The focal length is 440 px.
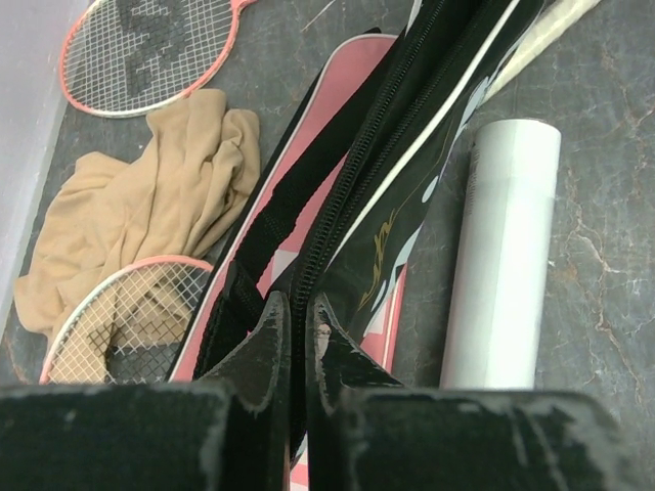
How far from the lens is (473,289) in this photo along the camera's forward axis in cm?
33.3

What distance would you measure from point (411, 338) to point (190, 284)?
20.6cm

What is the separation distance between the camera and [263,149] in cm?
45.5

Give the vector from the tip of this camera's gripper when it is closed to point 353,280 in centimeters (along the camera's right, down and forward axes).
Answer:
(1.9, -0.6, 1.8)

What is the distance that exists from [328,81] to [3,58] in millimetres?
376

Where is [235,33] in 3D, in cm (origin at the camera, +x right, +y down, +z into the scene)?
(-10.2, -23.4, 48.2)

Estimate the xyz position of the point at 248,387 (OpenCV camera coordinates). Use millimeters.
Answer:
(-14, 24, 74)

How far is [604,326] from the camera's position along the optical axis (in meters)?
0.356

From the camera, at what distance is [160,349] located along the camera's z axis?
0.406 metres

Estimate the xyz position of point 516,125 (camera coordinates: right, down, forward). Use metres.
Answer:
(0.141, -0.090, 0.338)

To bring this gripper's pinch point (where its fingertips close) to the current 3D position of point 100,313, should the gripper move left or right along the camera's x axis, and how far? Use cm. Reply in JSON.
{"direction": "left", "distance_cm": 20.6}

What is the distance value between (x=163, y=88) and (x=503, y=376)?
447 millimetres

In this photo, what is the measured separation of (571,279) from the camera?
14.48 inches

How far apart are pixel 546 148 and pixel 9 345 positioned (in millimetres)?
569

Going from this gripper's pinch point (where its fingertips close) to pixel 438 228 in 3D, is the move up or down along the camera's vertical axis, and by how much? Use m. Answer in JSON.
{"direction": "up", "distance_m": 0.034}

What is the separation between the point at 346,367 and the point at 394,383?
0.039 feet

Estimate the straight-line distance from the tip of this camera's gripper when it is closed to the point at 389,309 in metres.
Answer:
0.227

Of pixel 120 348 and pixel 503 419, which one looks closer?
pixel 503 419

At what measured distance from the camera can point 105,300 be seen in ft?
1.340

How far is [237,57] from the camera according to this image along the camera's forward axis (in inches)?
19.08

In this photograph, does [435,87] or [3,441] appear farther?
[435,87]

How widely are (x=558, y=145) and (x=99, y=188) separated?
42.6cm

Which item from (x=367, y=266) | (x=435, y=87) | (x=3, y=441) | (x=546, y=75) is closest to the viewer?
(x=3, y=441)

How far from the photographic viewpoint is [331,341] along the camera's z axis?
0.099m

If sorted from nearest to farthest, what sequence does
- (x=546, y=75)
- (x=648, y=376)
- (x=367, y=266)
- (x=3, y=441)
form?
(x=3, y=441)
(x=367, y=266)
(x=648, y=376)
(x=546, y=75)

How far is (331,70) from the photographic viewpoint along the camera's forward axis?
41.2 centimetres
